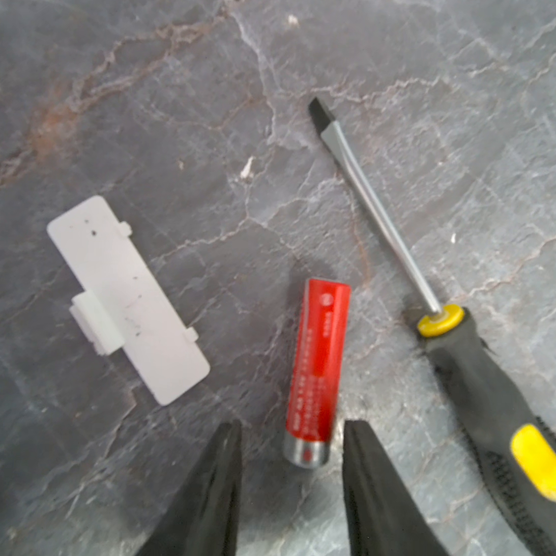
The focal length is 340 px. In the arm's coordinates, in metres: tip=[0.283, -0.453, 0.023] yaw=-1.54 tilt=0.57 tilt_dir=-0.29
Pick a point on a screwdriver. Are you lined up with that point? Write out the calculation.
Screwdriver: at (536, 481)
Where the gripper would land: (282, 439)
Offset right in the image ~ 0.071 m
Offset up in the image ~ -0.011 m
Image right, in the arm's axes = (cos(yaw), sin(yaw)) = (cos(-1.54), sin(-1.54)) = (0.031, -1.000)
Image up, in the arm's axes = (-sin(yaw), cos(yaw)) = (1.000, 0.031)
Move = offset right * image right + offset up * image up = 0.071 * (0.031, -1.000) + (-0.011) * (1.000, 0.031) = (-0.009, -0.071) m
New position = tip + move = (0.283, -0.453) + (-0.009, -0.071) = (0.274, -0.524) m
Distance to move = sqrt((-0.009)**2 + (-0.071)**2) = 0.072 m
Lined up (within 0.02 m)? 0.072 >= 0.02, so no
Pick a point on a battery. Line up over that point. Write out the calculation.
Battery: at (313, 401)
Where the gripper would land: (282, 439)
Offset right in the image ~ 0.008 m
Offset up in the image ~ 0.012 m
Image right, in the arm's axes = (cos(yaw), sin(yaw)) = (cos(-1.54), sin(-1.54)) = (0.031, -1.000)
Image up, in the arm's axes = (-sin(yaw), cos(yaw)) = (1.000, 0.031)
Move = offset right * image right + offset up * image up = 0.008 * (0.031, -1.000) + 0.012 * (1.000, 0.031) = (0.012, -0.008) m
New position = tip + move = (0.283, -0.453) + (0.012, -0.008) = (0.295, -0.461) m
Distance to move = sqrt(0.012**2 + (-0.008)**2) = 0.014 m
Lined up before the move (within 0.02 m)? 0.014 < 0.02, so yes
